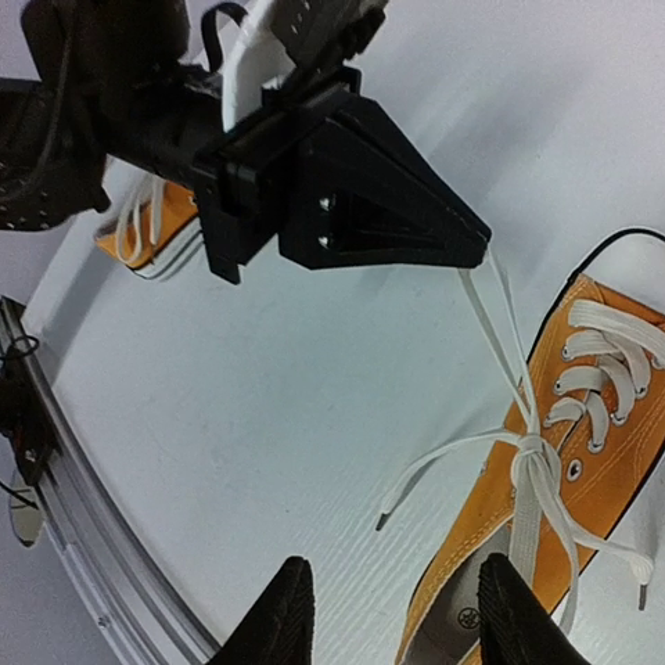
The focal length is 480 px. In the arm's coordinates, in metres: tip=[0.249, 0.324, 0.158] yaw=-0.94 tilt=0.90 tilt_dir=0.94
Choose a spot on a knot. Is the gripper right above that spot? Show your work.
Knot: pixel (531, 446)
Where the gripper would land: (492, 540)
Offset right in the picture ≈ 0.020 m
Offset up in the picture ≈ 0.036 m
Picture right, in the arm's axes = (cos(yaw), sin(yaw)) = (cos(-0.94), sin(-0.94)) = (0.590, -0.808)
Picture up, in the arm's axes = (-sin(yaw), cos(yaw)) = (0.808, 0.590)
Move = offset right × picture right + offset up × picture up = 0.020 × (0.590, -0.808) + 0.036 × (0.808, 0.590) = (0.041, 0.005) m
Target = tip + move = (0.249, 0.324) + (0.041, 0.005) = (0.290, 0.329) m
Length of the move = √(0.041² + 0.005²) = 0.041 m
Lined up (within 0.02 m)? 0.041 ≥ 0.02, so no
